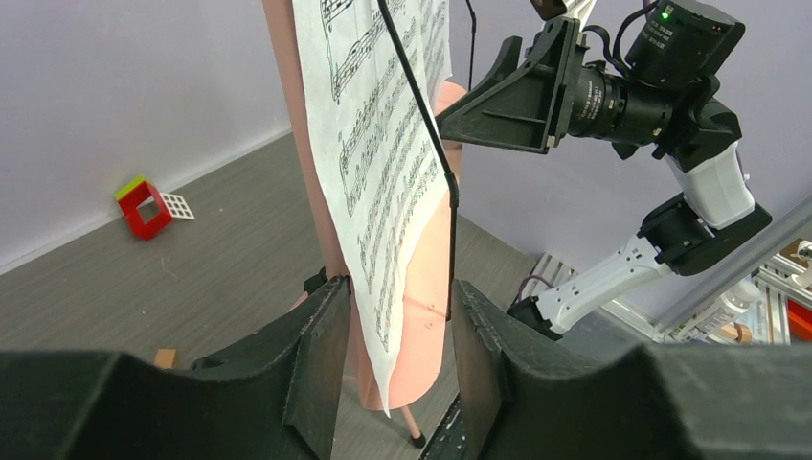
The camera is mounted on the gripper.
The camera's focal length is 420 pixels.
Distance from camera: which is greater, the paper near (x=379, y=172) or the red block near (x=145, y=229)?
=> the red block
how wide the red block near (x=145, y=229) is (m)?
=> ~0.075 meters
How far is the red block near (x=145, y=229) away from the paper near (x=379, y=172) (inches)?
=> ~28.8 inches
